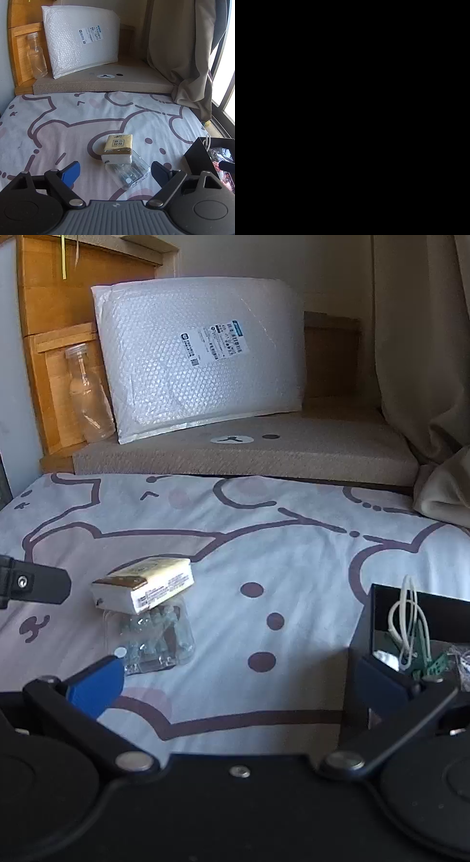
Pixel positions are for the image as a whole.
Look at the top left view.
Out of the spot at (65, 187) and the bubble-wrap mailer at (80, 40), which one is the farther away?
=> The bubble-wrap mailer at (80, 40)
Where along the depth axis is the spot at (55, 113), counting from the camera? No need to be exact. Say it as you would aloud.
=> Thirty-six centimetres
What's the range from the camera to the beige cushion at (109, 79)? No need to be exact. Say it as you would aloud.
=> Forty-seven centimetres
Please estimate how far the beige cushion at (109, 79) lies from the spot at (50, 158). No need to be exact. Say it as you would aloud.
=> Thirty-three centimetres
